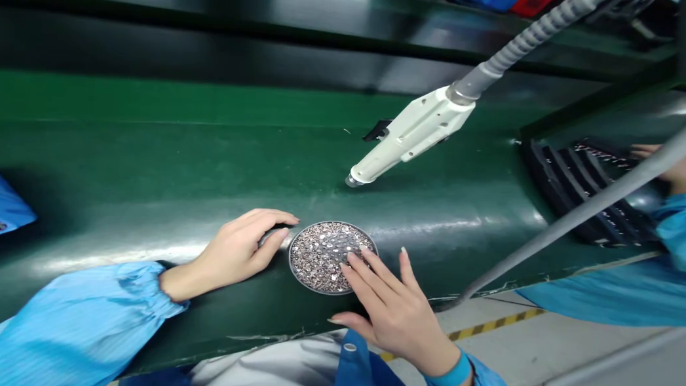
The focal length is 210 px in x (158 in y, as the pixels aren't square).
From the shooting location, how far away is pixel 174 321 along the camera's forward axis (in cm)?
18.9

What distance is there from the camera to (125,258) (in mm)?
194

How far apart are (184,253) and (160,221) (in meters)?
0.061

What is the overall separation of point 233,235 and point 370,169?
173 millimetres

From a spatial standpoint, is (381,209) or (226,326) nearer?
(226,326)

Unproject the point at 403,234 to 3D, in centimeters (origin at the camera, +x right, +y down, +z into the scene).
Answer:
(9.1, 8.6, 33.1)

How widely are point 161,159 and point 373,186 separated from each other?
12.34 inches

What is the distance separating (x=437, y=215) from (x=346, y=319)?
25.6cm

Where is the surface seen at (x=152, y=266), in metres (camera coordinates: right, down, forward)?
(-0.196, 0.100, 0.183)

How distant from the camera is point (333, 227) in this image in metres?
0.280

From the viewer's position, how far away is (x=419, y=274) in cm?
30.8

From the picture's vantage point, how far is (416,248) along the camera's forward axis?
32.5 centimetres

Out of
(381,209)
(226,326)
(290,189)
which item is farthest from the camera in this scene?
(381,209)

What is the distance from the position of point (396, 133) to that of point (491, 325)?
1.672 m

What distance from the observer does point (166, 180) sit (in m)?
0.244

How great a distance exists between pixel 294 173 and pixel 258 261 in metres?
0.177

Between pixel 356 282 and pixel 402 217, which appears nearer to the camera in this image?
pixel 356 282

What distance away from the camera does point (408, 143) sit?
19.1 cm

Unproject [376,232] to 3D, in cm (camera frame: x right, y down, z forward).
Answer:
(4.9, 7.8, 31.7)

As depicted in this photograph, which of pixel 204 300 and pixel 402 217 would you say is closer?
pixel 204 300

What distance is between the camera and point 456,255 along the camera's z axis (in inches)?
13.62

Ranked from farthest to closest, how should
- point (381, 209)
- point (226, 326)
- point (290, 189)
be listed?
1. point (381, 209)
2. point (290, 189)
3. point (226, 326)

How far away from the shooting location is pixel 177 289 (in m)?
0.163
